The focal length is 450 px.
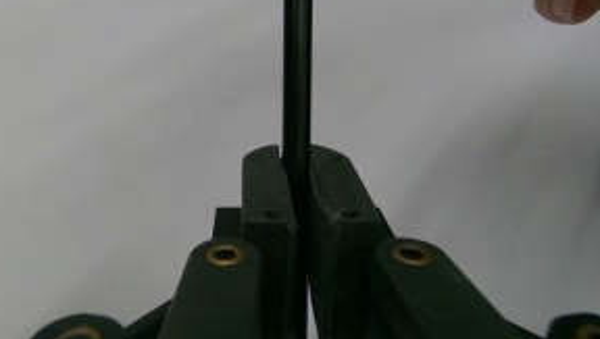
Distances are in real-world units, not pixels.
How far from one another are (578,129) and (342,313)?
222 millimetres

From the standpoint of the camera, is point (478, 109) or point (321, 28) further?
point (321, 28)

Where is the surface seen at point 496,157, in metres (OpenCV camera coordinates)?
(0.094, -0.006, 0.229)

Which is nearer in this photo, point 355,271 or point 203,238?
point 355,271

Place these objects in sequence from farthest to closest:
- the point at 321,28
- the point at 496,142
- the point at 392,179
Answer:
the point at 321,28
the point at 496,142
the point at 392,179

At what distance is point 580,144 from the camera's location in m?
0.24

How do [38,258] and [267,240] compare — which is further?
[38,258]

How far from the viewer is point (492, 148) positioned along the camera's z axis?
23.3cm

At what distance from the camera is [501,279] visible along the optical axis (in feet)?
0.61

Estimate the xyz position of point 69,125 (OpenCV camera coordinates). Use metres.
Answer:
(-0.118, -0.022, 0.219)

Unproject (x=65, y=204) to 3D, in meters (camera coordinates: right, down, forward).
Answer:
(-0.103, 0.016, 0.189)

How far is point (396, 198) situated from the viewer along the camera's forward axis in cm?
20.8

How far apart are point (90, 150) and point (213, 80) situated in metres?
0.08

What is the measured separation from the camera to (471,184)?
0.712ft

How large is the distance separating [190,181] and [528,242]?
14.6 centimetres

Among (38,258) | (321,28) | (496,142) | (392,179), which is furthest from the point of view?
(321,28)

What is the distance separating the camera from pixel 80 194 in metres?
0.19

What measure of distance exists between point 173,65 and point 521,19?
22.7 cm

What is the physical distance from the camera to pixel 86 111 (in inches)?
8.91

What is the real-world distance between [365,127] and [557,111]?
0.10 metres

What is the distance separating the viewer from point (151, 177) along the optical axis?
203 mm

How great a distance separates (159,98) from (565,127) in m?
0.21

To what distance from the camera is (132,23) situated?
0.918ft
